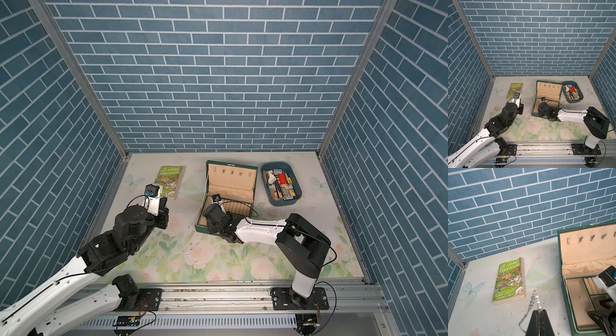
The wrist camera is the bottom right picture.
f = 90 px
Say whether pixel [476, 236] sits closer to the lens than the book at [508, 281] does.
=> no
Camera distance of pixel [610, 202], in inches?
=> approximately 23.9in
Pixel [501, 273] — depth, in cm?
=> approximately 46.5cm
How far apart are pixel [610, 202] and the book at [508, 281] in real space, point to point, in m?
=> approximately 0.786m
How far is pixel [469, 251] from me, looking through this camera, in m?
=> approximately 0.625m
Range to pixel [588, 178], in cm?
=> approximately 50.3cm
